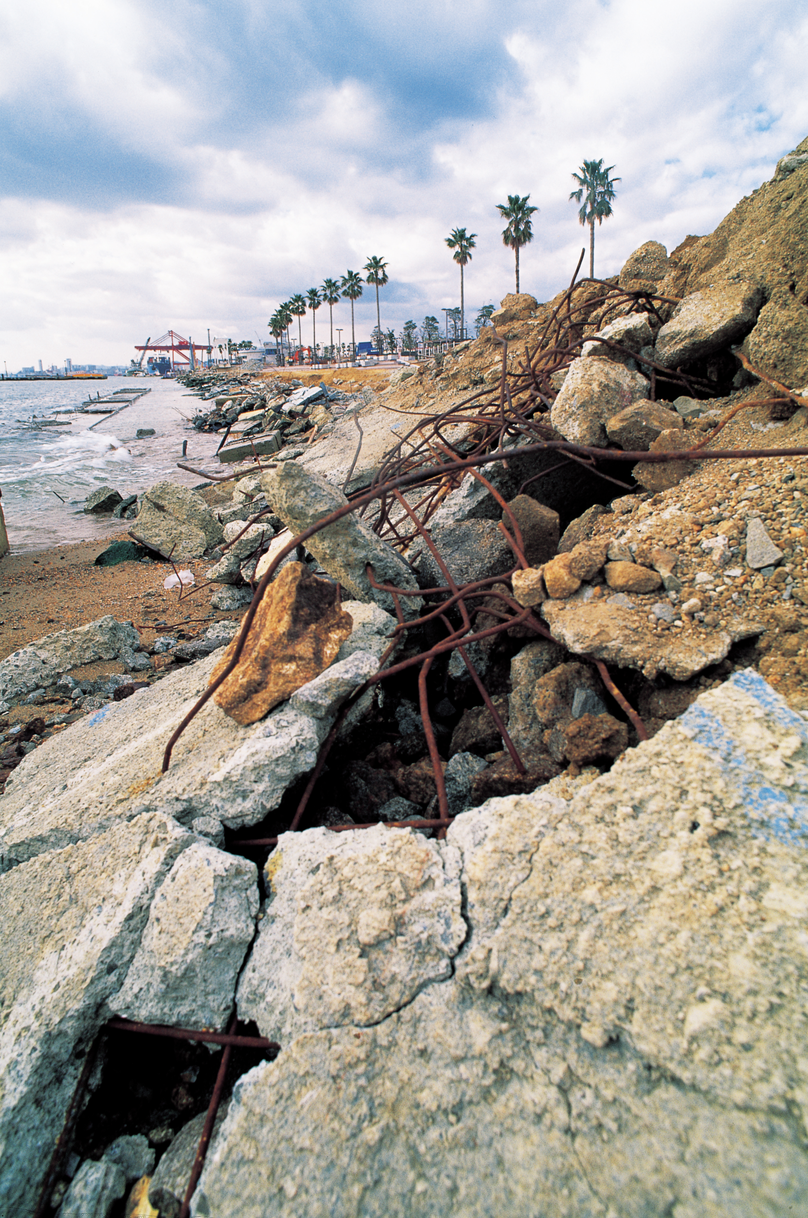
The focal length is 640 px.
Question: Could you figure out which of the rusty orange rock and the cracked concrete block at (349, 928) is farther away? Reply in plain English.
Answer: Of the rusty orange rock and the cracked concrete block at (349, 928), the one farther from the camera is the rusty orange rock.

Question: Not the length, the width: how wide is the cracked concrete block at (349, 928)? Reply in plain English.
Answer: The span of the cracked concrete block at (349, 928) from edge to edge is 373 mm.

